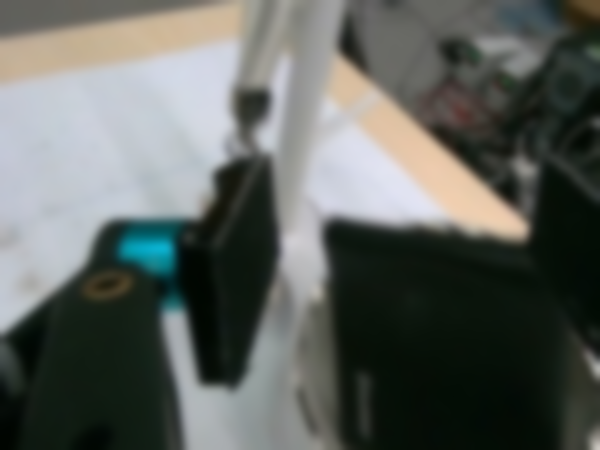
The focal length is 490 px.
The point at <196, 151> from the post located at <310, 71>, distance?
169mm

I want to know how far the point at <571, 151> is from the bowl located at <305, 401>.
1505mm

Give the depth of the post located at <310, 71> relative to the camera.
230mm

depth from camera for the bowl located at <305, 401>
201mm

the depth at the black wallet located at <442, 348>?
186mm

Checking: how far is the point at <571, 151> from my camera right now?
1418mm

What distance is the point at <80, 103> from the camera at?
392mm

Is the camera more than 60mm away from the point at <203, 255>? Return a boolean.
true

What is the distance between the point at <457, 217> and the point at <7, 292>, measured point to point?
303mm

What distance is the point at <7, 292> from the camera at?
290mm

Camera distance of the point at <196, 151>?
378mm

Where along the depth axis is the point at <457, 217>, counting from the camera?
384mm

